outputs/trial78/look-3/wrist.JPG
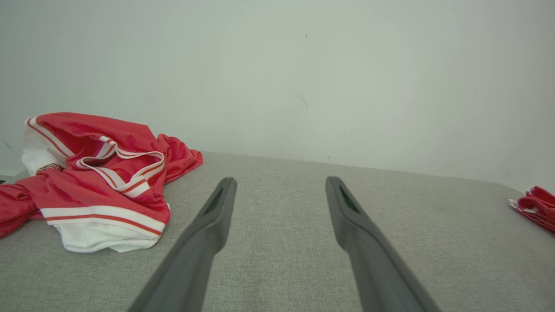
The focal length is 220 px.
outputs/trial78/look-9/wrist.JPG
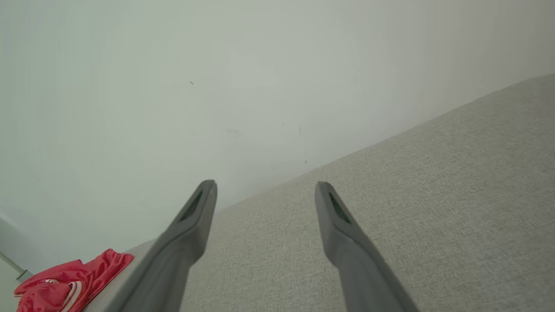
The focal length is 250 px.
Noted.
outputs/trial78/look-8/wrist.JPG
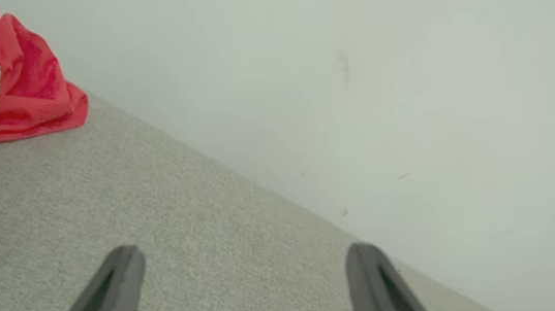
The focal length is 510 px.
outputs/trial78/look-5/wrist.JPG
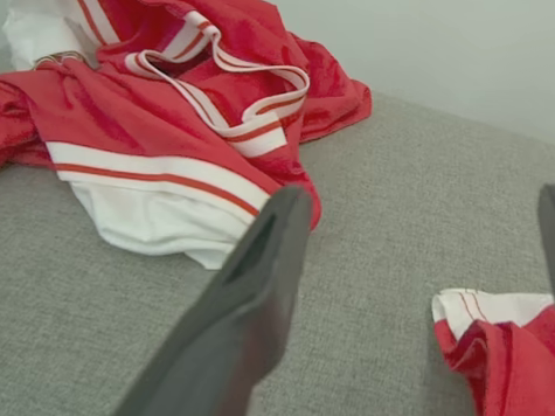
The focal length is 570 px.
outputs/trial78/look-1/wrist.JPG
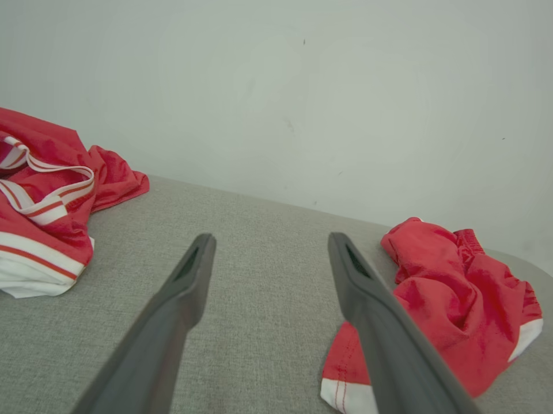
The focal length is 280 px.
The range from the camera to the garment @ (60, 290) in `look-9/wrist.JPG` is 40.4 cm.
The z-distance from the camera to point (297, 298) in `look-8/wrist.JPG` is 30.8 cm.
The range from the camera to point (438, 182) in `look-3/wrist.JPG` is 47.4 cm.
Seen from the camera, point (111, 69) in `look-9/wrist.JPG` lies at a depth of 65.4 cm.
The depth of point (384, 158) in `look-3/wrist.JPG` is 77.7 cm.
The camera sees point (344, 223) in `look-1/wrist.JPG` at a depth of 44.2 cm.
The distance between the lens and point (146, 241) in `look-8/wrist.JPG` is 27.3 cm.
